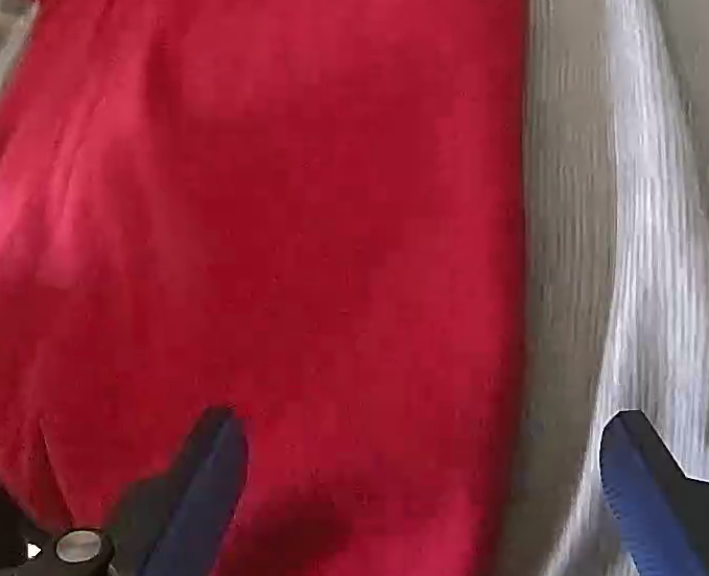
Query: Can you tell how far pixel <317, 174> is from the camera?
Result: Approx. 0.187 m.
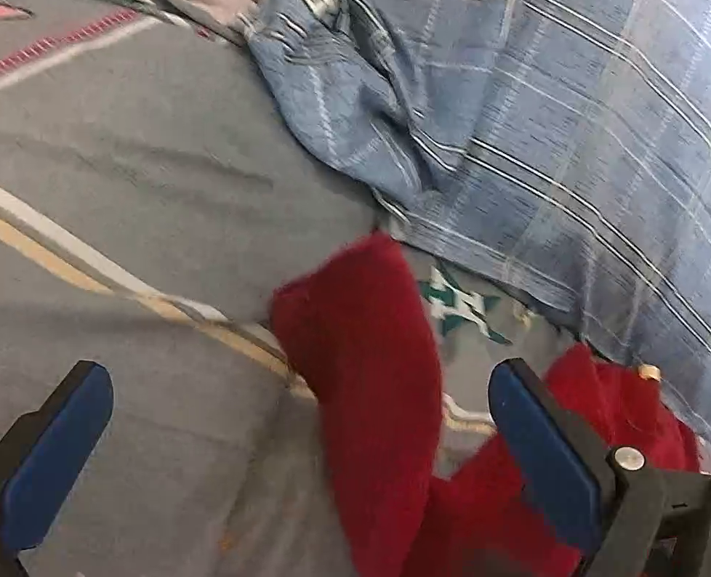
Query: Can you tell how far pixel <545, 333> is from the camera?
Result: Approx. 0.397 m.
